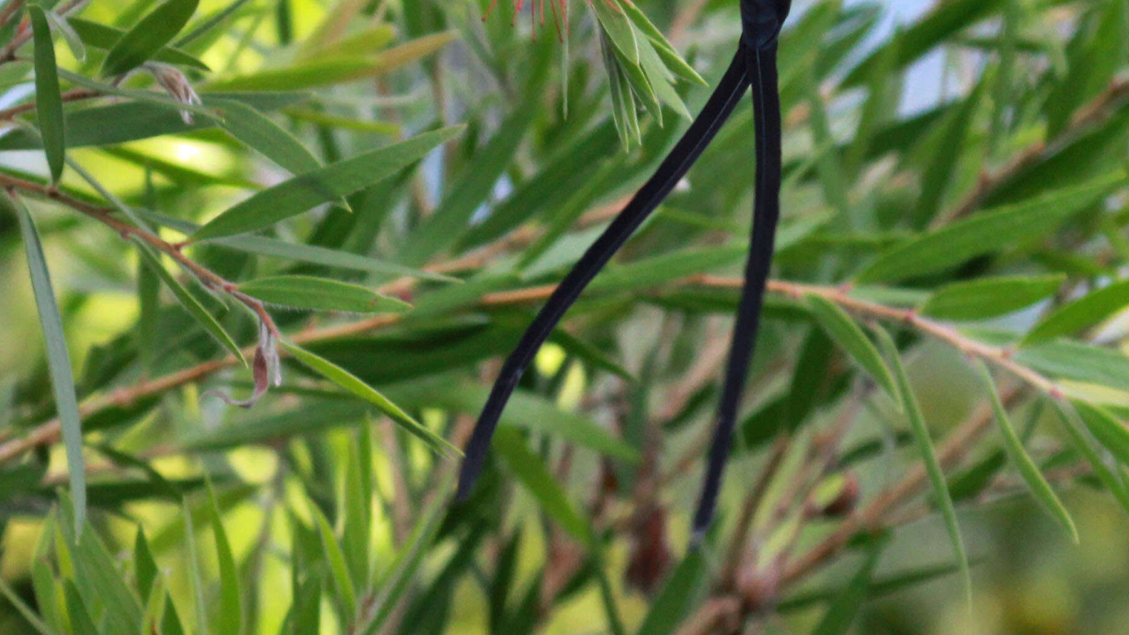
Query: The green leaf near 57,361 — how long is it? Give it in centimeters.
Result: 8.2 centimetres
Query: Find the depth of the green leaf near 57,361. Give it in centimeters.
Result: 48.4 centimetres
